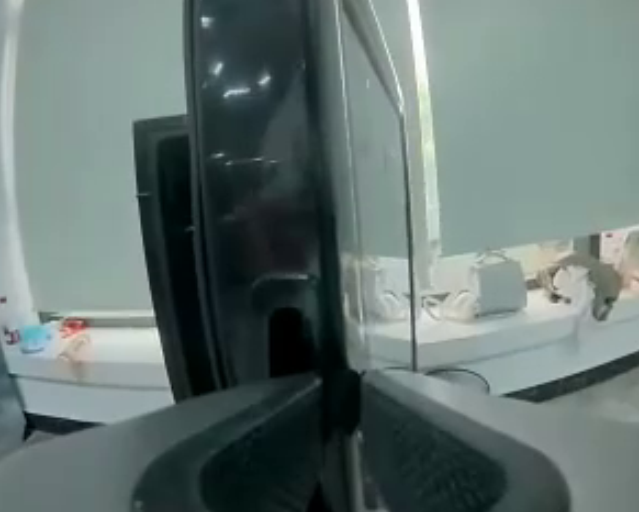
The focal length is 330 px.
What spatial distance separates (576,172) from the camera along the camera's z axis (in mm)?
1222

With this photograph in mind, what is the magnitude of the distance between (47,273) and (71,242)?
8.59 inches

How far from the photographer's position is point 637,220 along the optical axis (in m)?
1.283

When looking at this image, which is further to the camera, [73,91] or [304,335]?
[73,91]

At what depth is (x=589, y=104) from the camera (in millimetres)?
1150

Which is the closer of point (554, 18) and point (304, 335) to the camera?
point (304, 335)

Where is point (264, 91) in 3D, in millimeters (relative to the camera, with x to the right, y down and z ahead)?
(-19, -54, 100)

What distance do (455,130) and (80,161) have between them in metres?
1.534

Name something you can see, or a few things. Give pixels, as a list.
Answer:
- glass door [264,82]

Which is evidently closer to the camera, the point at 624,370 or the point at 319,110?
the point at 319,110

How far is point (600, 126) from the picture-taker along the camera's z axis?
1.174 meters

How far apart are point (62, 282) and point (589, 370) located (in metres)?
2.343

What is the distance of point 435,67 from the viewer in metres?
1.116

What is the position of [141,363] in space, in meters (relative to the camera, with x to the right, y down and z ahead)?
(-0.635, 0.398, 1.117)

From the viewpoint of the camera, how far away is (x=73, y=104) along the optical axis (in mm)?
1119

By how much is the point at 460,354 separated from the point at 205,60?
123.9 centimetres

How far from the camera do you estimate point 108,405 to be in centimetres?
115.7

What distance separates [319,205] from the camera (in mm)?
108
